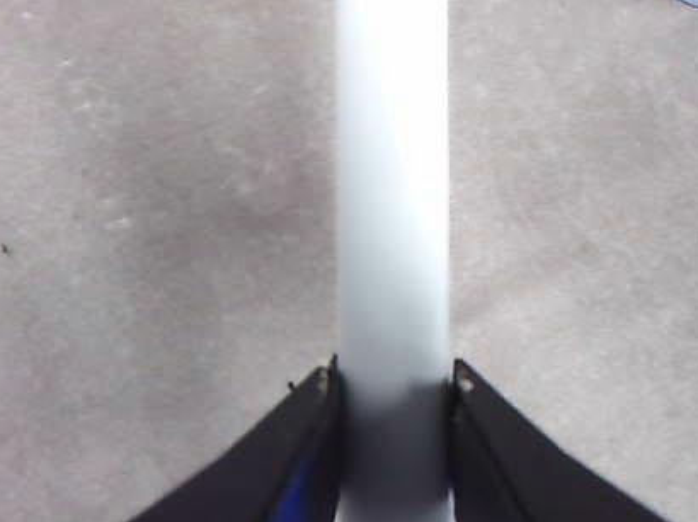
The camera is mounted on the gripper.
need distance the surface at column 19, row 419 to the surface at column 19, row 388 11 millimetres
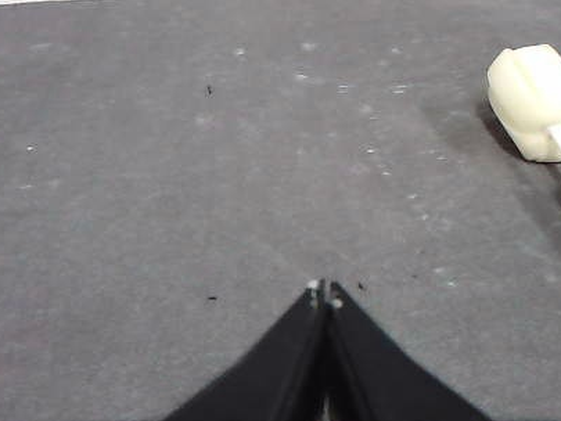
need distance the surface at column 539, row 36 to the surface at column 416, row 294 386 millimetres
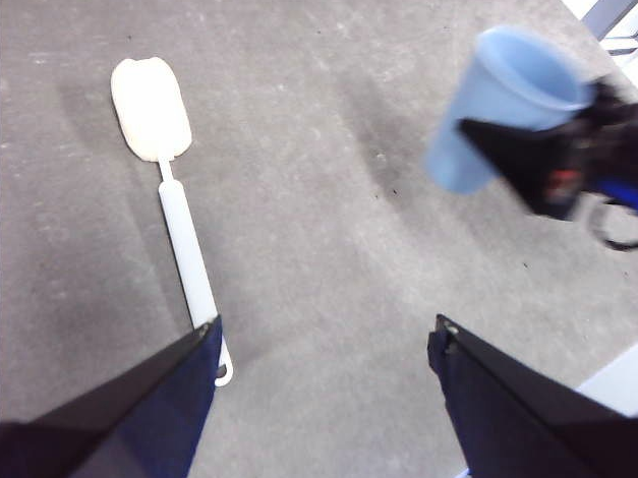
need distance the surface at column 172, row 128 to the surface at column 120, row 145 54 millimetres
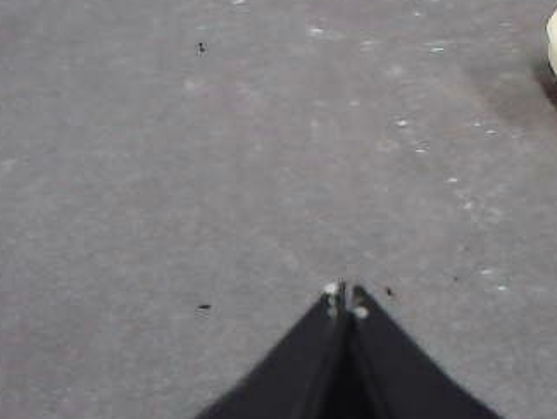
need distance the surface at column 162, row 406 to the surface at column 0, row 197 159 millimetres
